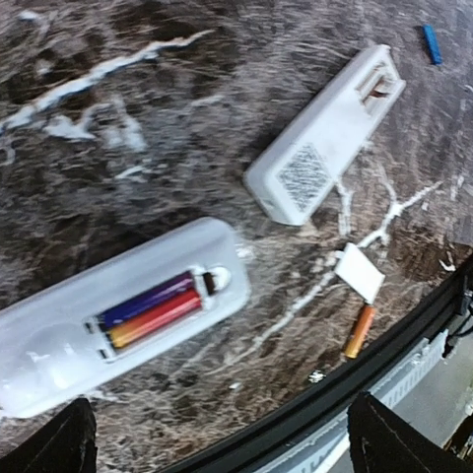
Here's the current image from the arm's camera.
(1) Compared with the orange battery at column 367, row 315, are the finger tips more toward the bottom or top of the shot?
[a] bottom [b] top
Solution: a
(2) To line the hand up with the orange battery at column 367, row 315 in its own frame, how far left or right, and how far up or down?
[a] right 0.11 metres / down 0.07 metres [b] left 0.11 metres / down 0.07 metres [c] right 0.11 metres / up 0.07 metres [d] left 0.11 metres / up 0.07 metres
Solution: a
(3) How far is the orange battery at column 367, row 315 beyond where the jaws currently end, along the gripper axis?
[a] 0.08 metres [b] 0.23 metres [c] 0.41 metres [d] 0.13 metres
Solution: d
